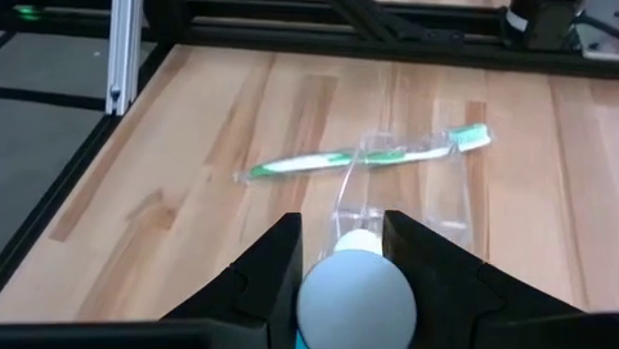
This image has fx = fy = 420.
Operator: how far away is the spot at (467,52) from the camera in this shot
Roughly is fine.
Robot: 38 cm.
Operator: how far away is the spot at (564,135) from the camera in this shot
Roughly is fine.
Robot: 33 cm.
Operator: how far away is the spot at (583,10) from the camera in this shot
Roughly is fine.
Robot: 35 cm.
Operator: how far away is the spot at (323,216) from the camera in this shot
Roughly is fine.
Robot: 30 cm.
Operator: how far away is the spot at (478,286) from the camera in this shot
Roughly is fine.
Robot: 7 cm.
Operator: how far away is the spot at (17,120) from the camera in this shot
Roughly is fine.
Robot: 158 cm.
